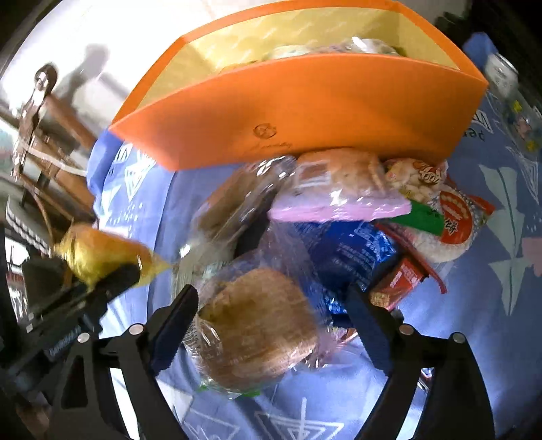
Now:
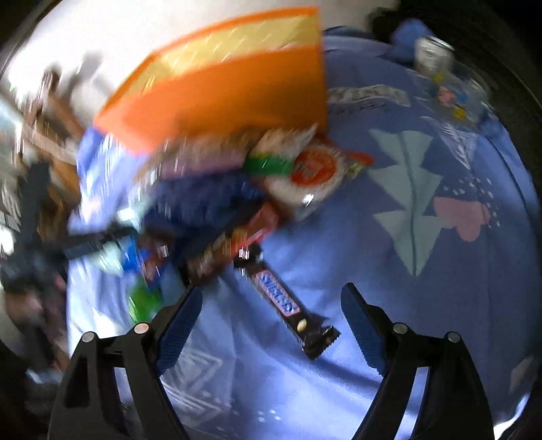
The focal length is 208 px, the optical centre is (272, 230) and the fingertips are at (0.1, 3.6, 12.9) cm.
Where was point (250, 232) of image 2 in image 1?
[392, 296]
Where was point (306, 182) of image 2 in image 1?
[453, 239]
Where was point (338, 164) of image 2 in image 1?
[472, 215]
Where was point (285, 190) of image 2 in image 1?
[432, 246]
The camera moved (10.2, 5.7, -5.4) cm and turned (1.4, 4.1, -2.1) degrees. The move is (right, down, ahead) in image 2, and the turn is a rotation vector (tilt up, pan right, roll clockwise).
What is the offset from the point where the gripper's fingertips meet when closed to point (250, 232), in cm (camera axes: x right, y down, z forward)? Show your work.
Same point in image 1: (392, 296)
Lens distortion: too large to triangulate
Depth ≈ 19.4 cm
Right of the camera = (x − centre x) × depth ÷ focal length = (250 − 272) × 19.4 ÷ 208 = -2.1 cm
Down from the camera = (y − centre y) × depth ÷ focal length = (232 − 230) × 19.4 ÷ 208 = 0.2 cm
From the fingertips = (right, down, depth) − fingertips = (-2.1, 0.2, 19.4) − (0.1, 3.6, 12.9) = (-2.2, -3.4, 6.5) cm
Between the fingers? no
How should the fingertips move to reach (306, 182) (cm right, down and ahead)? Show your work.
Same point in image 1: (453, 239)
Lens distortion: too large to triangulate
Depth ≈ 18.1 cm
Right of the camera = (x − centre x) × depth ÷ focal length = (306 − 272) × 18.1 ÷ 208 = 3.0 cm
Down from the camera = (y − centre y) × depth ÷ focal length = (182 − 230) × 18.1 ÷ 208 = -4.2 cm
From the fingertips = (right, down, depth) − fingertips = (3.0, -4.2, 18.1) − (0.1, 3.6, 12.9) = (2.9, -7.8, 5.2) cm
Between the fingers? no
